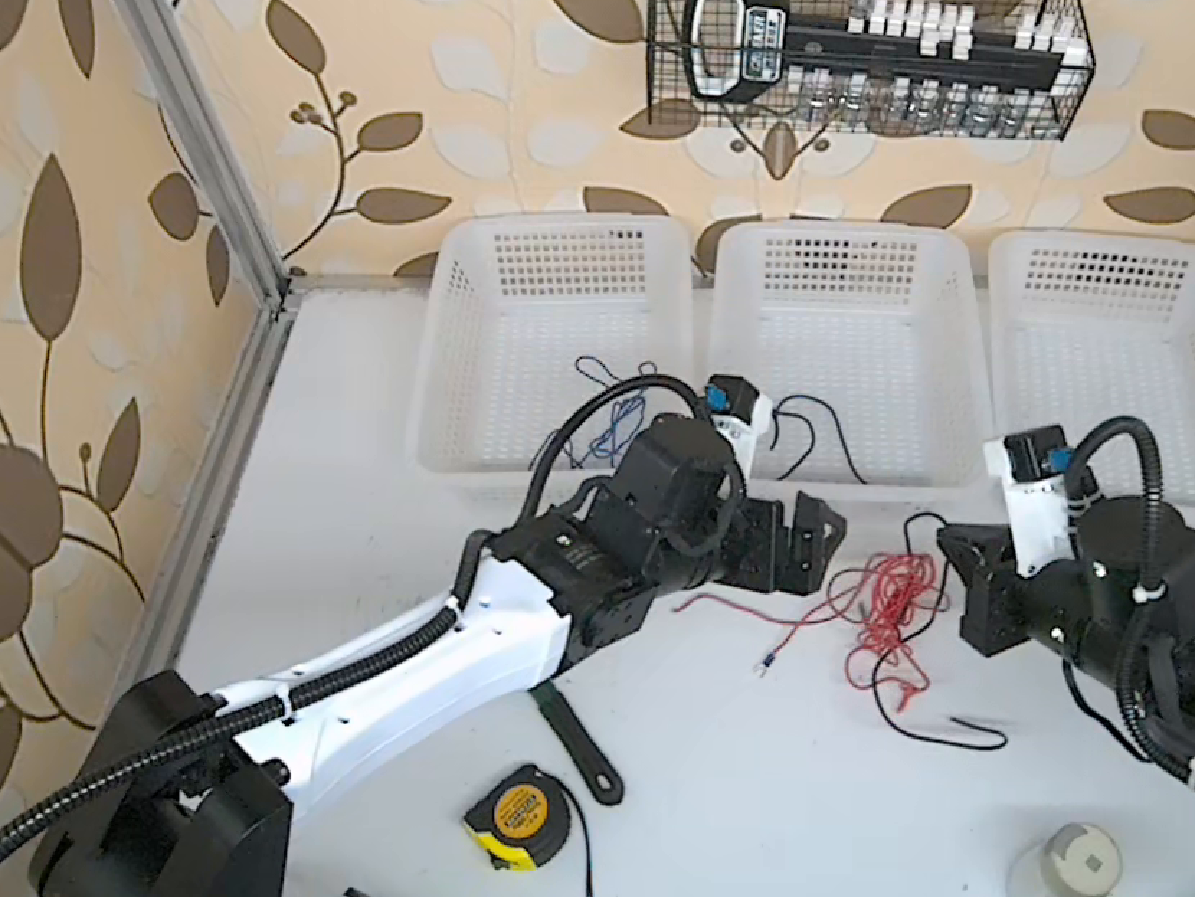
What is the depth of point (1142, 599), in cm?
55.0
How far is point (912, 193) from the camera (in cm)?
116.2
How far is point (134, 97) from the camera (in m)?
1.01
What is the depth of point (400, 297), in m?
1.23
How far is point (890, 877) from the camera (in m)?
0.82
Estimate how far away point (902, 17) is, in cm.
83.1
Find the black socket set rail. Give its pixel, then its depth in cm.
(745, 38), 85.5 cm
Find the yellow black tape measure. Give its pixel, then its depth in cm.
(527, 817), 81.9 cm
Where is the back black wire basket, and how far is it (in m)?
(772, 7), 0.832 m
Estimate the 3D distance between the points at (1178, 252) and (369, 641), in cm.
93.1
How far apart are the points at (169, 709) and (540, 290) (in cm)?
78.3
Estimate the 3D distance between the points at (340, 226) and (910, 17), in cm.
69.5
